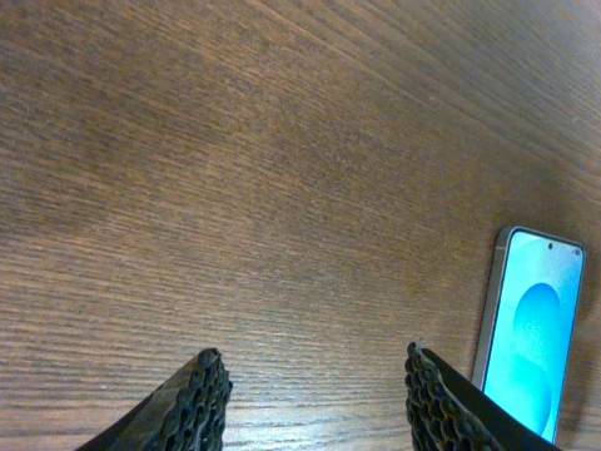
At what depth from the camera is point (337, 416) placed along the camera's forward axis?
168mm

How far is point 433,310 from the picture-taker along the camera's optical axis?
18.9 cm

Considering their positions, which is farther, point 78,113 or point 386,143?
point 386,143

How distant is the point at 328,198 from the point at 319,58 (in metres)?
0.054

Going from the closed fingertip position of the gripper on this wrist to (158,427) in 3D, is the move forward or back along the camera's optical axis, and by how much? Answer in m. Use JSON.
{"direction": "back", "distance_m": 0.035}

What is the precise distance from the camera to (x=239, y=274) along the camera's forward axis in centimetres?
14.7

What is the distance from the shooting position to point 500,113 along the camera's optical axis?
0.669ft

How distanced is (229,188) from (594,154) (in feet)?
0.769

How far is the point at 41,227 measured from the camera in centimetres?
12.0

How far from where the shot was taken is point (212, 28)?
0.138 metres

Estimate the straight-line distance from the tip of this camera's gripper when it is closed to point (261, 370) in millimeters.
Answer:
63

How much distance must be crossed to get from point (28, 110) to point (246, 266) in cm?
8.0

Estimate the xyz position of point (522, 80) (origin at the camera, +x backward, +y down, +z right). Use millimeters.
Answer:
(-211, -77, 119)

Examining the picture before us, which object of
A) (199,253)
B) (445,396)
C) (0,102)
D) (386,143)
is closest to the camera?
(445,396)

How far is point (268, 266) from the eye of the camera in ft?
0.498

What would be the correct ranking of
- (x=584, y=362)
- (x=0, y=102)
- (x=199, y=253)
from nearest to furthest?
1. (x=0, y=102)
2. (x=199, y=253)
3. (x=584, y=362)

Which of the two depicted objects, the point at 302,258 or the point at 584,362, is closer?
the point at 302,258

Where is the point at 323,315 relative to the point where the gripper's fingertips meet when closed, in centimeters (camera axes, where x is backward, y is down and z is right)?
(-6.8, 0.2, 0.6)

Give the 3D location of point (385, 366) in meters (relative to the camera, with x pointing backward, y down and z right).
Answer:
(-0.178, 0.062, 0.038)

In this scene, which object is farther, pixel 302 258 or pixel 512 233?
pixel 512 233

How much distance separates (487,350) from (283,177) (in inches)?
5.37

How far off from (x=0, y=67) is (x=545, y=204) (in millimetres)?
249

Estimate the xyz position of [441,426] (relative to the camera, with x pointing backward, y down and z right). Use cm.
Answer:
(-7.1, 3.6, 2.5)

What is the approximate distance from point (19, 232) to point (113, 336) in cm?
4.1

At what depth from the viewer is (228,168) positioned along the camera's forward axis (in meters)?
0.143

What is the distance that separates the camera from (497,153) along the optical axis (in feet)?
0.671

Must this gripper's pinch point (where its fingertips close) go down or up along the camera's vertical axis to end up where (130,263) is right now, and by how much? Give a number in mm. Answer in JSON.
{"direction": "up", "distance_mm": 22}
